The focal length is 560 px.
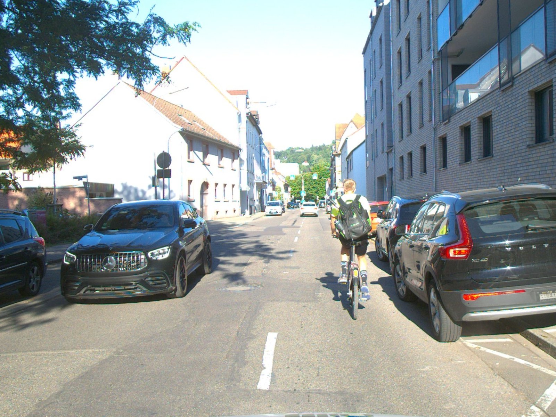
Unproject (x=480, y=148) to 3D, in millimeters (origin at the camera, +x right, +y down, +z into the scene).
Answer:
(6308, -1787, 17211)

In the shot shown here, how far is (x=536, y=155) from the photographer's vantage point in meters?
12.9

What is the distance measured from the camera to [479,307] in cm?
572

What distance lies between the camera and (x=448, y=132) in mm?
20981

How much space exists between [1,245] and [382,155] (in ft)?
109

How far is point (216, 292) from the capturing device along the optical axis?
31.7 ft

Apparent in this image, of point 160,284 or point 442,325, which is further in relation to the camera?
point 160,284

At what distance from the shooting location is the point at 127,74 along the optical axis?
12085mm

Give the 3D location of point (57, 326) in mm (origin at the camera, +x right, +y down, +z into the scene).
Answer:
(-2917, 1481, 7546)

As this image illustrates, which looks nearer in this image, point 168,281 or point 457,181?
point 168,281

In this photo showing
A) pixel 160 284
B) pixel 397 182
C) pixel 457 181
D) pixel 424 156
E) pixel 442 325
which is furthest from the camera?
pixel 397 182

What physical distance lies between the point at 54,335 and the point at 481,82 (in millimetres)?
14432

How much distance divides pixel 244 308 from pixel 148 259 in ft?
6.39

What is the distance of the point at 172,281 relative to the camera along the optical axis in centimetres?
942

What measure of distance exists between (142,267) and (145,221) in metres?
2.68

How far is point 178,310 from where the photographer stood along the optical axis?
8.28 metres

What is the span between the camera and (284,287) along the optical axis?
10.0 m

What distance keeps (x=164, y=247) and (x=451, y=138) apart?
46.8 feet

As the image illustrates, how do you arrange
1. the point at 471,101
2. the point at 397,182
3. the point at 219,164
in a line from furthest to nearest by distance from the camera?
the point at 219,164 > the point at 397,182 > the point at 471,101

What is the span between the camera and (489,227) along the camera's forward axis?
18.9 feet

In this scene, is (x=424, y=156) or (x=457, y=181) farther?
(x=424, y=156)

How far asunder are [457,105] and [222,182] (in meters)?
34.6

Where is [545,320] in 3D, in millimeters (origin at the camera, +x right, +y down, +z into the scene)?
(3289, 1311, 6794)
